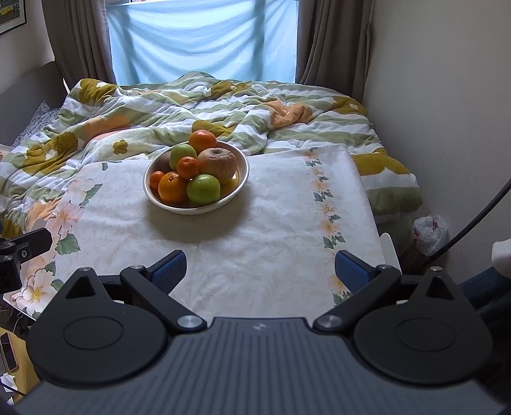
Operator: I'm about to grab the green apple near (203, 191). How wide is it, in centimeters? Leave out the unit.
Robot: 5.4
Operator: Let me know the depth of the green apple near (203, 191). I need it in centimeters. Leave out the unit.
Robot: 36.0
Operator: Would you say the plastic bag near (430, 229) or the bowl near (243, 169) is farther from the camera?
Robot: plastic bag
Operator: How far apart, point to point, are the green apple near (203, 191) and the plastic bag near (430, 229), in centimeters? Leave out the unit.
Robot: 77.5
